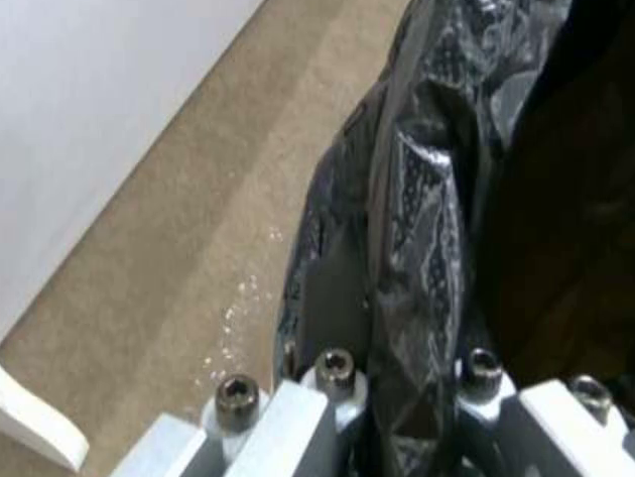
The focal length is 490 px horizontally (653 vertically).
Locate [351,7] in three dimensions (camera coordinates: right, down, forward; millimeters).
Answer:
(79, -395, 1129)

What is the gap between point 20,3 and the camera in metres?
0.441

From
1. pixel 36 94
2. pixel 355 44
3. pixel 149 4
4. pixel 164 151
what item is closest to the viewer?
pixel 36 94

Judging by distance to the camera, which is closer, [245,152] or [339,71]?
[245,152]

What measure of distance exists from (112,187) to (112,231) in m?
0.046

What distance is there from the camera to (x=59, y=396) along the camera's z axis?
56.8cm

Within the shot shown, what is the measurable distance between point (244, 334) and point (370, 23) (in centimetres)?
68.2

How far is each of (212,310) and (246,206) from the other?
0.151m

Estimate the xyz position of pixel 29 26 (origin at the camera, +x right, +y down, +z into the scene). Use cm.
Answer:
(-26.3, -14.5, 45.9)

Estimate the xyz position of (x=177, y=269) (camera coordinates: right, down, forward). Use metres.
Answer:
(-0.192, 0.033, 0.685)

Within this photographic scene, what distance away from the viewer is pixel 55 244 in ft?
1.991

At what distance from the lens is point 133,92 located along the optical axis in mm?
665

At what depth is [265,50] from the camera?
97.0 centimetres

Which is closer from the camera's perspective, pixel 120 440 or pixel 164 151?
pixel 120 440

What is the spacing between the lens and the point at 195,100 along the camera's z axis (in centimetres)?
85.2

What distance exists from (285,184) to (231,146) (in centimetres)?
10.3

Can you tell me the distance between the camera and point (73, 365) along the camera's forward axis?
589 millimetres

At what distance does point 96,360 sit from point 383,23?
82.7 cm

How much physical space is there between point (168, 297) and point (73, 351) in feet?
0.404

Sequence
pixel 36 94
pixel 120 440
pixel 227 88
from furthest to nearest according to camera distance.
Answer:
pixel 227 88 > pixel 120 440 > pixel 36 94

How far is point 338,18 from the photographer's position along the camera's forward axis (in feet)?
3.580

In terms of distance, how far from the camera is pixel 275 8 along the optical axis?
104.7 centimetres

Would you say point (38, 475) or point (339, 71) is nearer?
point (38, 475)
